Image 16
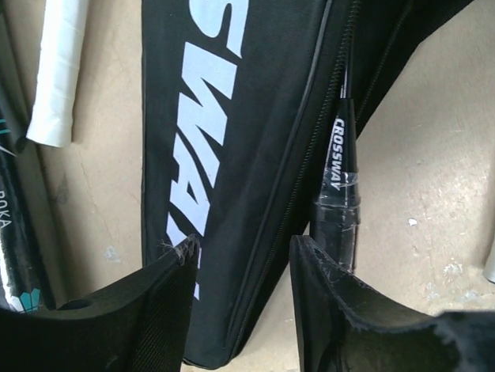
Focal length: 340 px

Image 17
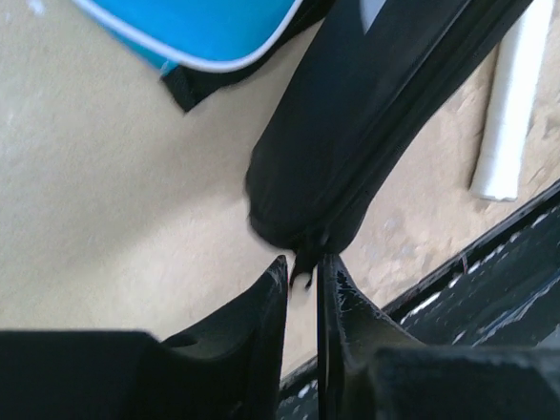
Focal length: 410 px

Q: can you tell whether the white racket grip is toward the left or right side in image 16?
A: Left
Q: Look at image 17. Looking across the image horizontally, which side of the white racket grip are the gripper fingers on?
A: Left
